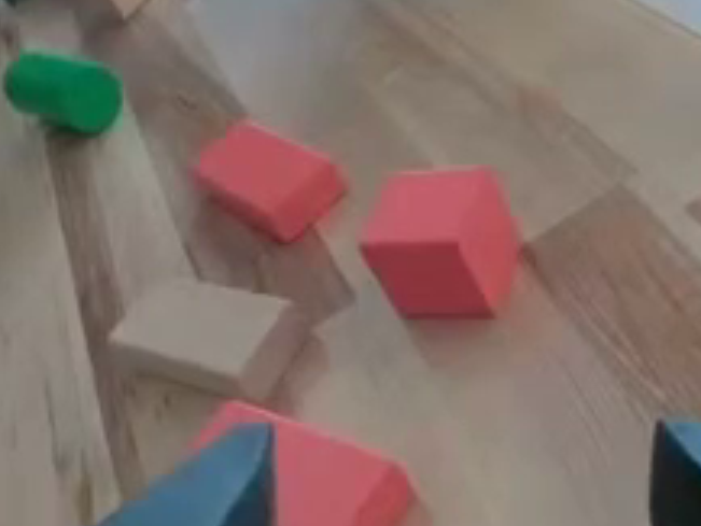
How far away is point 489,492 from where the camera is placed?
0.814ft

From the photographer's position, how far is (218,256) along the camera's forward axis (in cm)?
36.6

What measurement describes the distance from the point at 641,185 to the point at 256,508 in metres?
0.233

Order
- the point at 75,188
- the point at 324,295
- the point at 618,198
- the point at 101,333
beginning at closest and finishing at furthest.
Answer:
1. the point at 618,198
2. the point at 324,295
3. the point at 101,333
4. the point at 75,188

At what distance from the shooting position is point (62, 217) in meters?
0.433

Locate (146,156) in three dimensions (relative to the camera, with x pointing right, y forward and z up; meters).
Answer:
(-0.084, 0.439, 0.044)

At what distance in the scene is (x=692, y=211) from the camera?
0.932 feet

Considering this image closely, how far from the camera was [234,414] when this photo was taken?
0.946 feet

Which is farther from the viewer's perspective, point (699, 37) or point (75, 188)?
point (75, 188)

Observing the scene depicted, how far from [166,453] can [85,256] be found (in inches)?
4.86

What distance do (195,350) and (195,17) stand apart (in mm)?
257

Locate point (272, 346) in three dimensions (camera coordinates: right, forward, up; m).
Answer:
(-0.022, 0.305, -0.024)

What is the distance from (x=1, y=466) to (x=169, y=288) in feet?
0.253

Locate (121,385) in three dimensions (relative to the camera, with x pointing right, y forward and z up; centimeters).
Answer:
(-7.3, 33.8, -3.9)

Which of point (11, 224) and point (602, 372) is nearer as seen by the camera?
point (602, 372)

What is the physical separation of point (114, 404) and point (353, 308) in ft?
0.273

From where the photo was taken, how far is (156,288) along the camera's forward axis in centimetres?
34.2

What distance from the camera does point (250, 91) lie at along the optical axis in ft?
1.447

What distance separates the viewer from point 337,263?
1.098 ft

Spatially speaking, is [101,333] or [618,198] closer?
[618,198]

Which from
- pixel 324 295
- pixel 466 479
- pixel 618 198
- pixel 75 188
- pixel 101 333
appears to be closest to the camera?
pixel 466 479

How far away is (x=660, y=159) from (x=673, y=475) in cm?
22.2

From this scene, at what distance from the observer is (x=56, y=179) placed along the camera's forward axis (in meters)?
0.460
